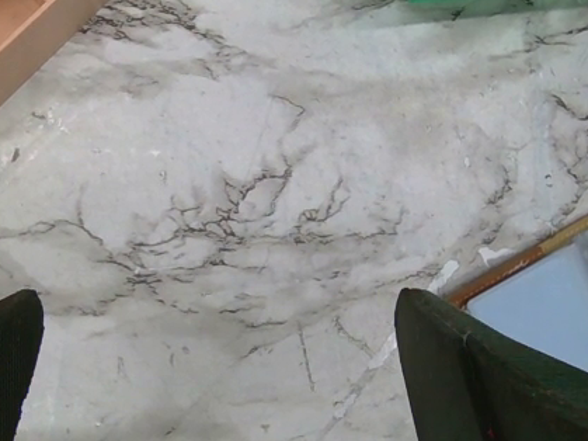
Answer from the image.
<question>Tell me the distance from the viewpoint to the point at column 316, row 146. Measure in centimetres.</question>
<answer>Approximately 27.6 centimetres.</answer>
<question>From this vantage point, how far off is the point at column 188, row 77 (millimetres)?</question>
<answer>It's about 267 millimetres away.</answer>
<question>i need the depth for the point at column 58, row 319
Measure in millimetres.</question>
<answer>Roughly 262 millimetres.</answer>
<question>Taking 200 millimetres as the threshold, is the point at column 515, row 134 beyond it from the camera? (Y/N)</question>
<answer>Y.</answer>
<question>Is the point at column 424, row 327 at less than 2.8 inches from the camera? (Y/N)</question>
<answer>N.</answer>
